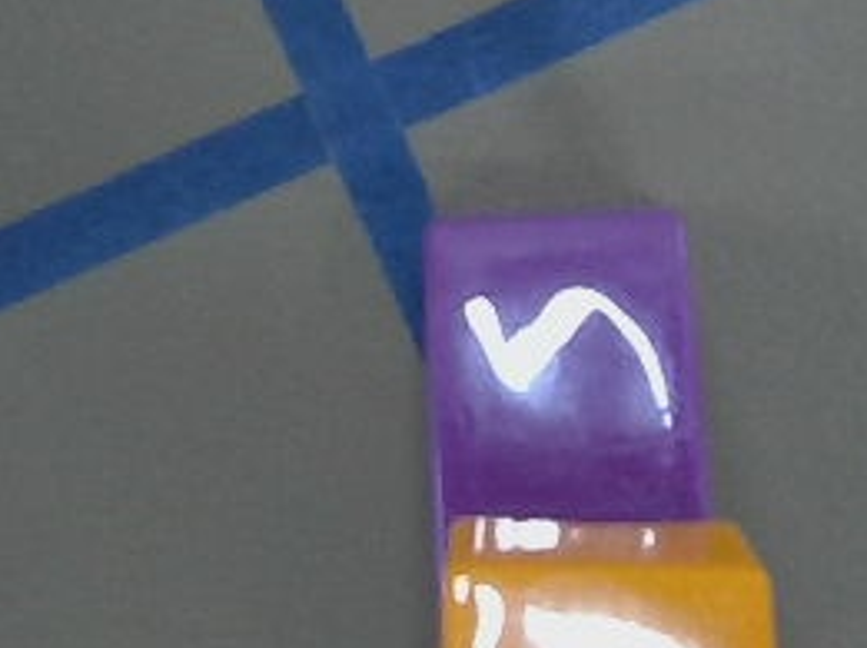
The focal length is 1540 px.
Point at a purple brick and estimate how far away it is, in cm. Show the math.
Location: (559, 317)
Edge pixels: (431, 378), (696, 361)
Size in pixels = sqrt((696 - 431)^2 + (378 - 361)^2) = 266 px
True size: about 3.0 cm
Distance from the camera = focal length * true size / size in pixels = 1540 * 3.0 / 266 = 17.4 cm
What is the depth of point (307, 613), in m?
0.203
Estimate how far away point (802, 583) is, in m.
0.201
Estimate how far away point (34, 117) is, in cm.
20.2
